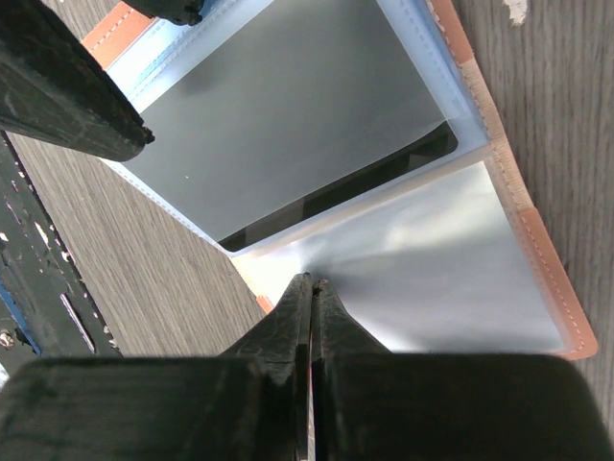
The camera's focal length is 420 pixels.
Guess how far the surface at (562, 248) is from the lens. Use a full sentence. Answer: The camera is separated from the surface at (562, 248) by 4.6 inches.
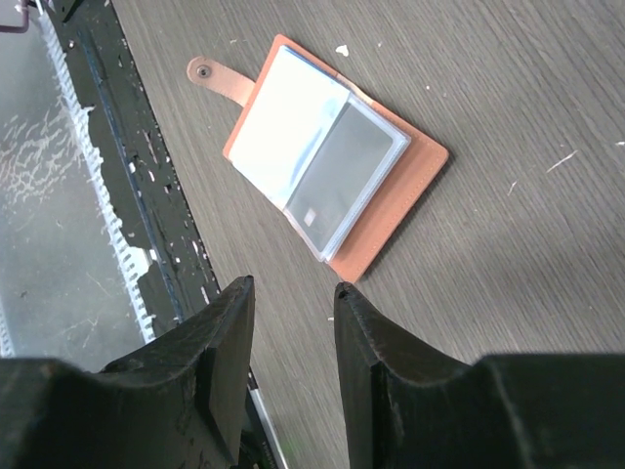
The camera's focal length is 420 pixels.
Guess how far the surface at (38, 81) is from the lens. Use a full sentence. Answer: The camera is separated from the surface at (38, 81) by 20.7 inches.
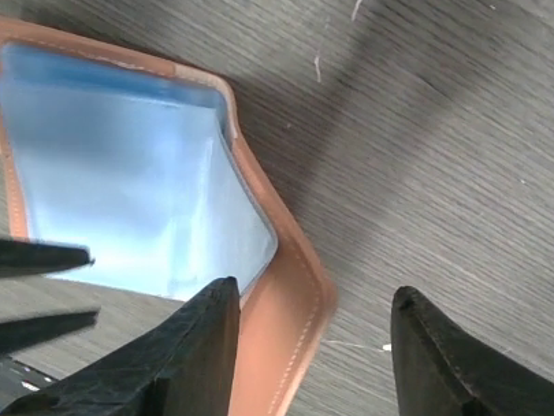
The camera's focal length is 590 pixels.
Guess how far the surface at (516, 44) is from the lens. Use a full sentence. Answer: The camera is separated from the surface at (516, 44) by 6.0 inches.
